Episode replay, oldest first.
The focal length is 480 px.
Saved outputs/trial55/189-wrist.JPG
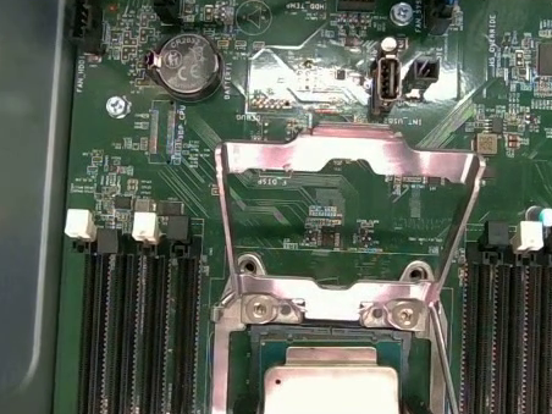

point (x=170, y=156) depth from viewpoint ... 16 cm.
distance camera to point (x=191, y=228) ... 15 cm.
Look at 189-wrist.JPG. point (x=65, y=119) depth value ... 17 cm.
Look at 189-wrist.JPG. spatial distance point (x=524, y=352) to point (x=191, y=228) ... 11 cm.
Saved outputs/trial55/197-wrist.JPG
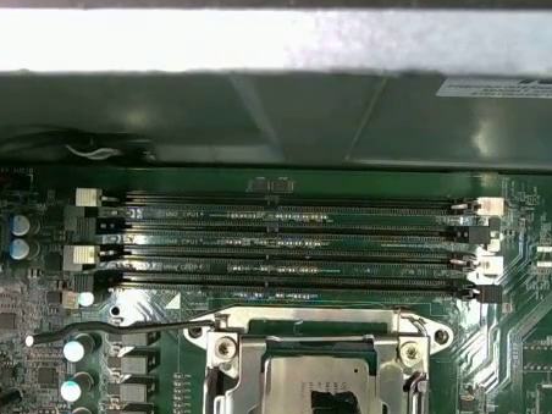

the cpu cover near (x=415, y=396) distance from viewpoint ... 17 cm.
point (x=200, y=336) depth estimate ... 19 cm.
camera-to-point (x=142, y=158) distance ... 19 cm.
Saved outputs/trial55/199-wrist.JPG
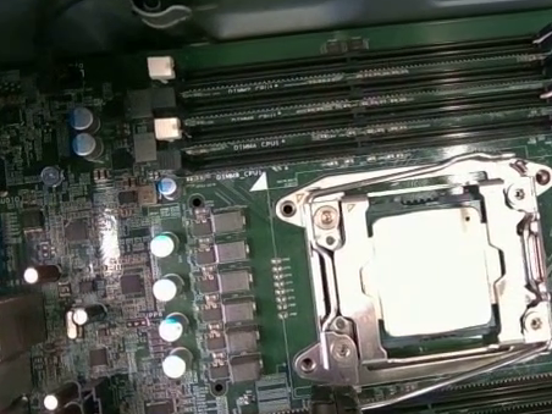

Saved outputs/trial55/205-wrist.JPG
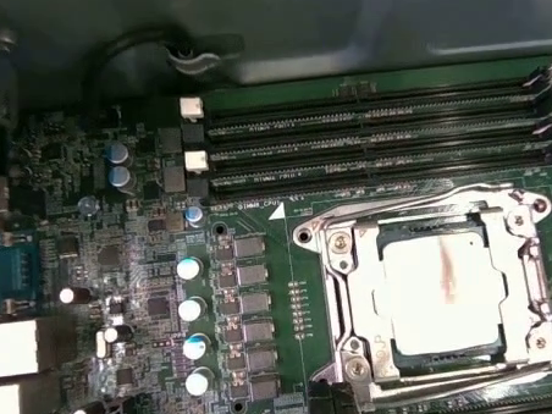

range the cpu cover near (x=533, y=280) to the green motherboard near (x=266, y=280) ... 10 cm.
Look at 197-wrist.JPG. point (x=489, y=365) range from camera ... 18 cm.
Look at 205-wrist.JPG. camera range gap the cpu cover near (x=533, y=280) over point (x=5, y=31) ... 3 cm.
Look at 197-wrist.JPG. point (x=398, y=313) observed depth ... 18 cm.
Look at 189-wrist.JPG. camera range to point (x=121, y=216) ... 16 cm.
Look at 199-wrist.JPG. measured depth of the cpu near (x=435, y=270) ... 16 cm.
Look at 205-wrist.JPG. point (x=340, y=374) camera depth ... 18 cm.
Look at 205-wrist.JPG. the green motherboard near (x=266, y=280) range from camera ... 18 cm.
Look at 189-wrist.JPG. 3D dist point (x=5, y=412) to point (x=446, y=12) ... 18 cm.
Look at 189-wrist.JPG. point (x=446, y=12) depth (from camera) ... 15 cm.
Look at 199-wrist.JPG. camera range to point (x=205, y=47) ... 18 cm.
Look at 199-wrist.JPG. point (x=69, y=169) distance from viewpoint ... 18 cm.
